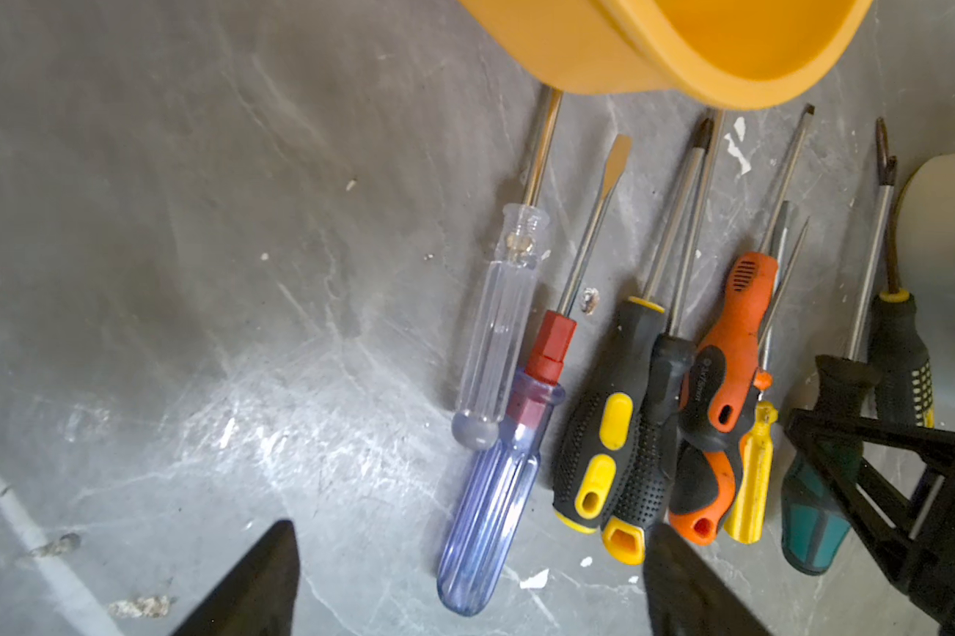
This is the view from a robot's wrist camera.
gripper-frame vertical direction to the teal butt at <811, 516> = Down
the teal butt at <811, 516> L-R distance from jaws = Right 7.2 inches
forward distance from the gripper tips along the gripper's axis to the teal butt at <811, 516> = 4.5 inches
